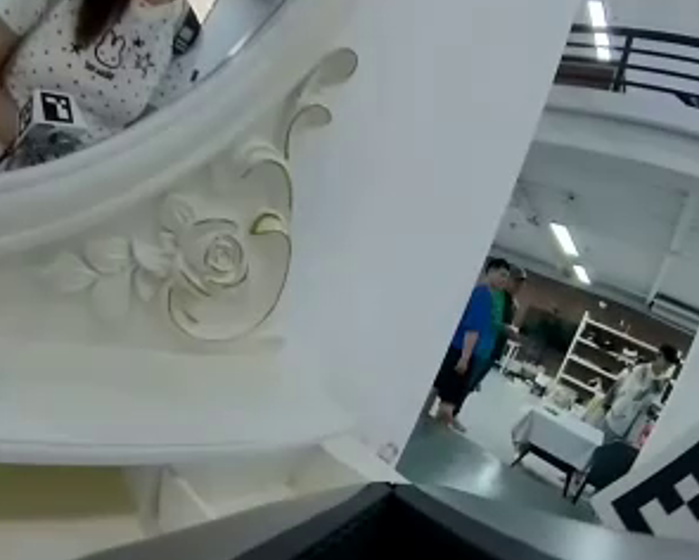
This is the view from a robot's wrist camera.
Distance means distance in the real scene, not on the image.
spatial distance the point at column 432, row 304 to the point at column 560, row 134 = 2651 mm
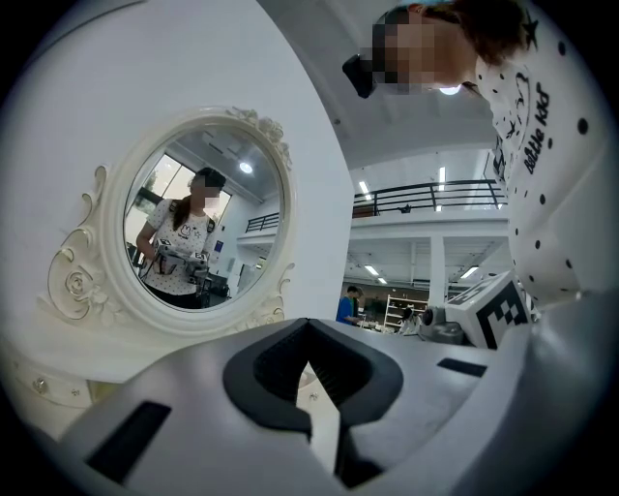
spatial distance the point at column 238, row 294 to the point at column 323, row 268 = 467 mm
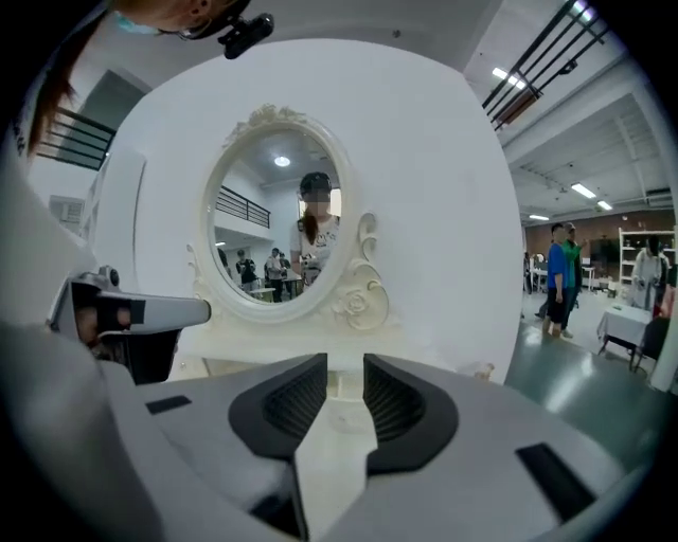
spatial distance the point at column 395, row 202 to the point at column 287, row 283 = 372 mm
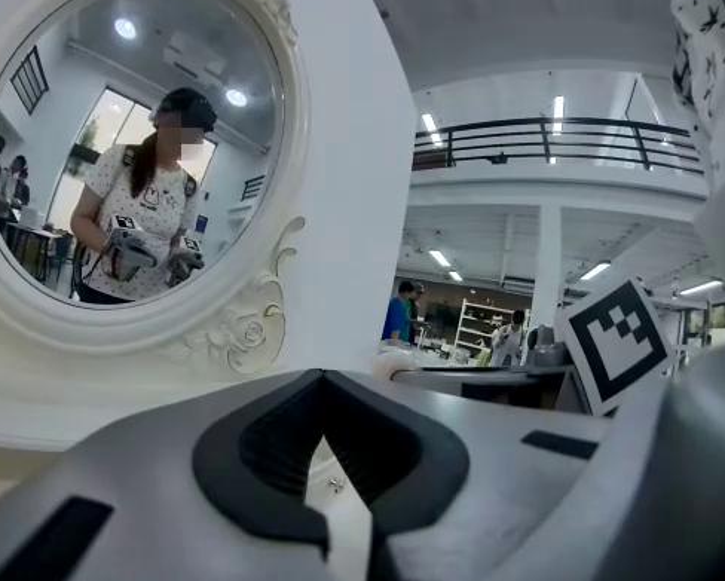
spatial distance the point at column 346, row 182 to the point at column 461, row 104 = 4695 mm
